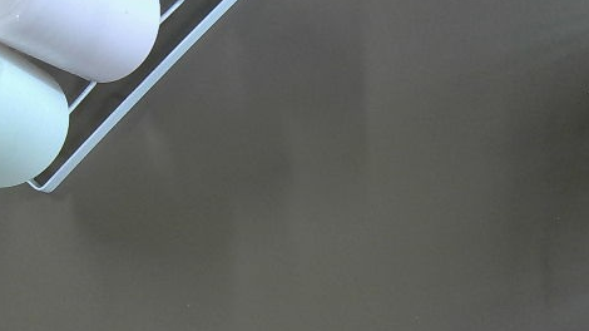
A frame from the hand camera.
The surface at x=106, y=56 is 4.0 in above the table.
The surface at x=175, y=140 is 0.0 in above the table.
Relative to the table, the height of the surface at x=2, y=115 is 4.9 in.
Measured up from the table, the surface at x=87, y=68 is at 3.8 in.
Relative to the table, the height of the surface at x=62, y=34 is 5.1 in.
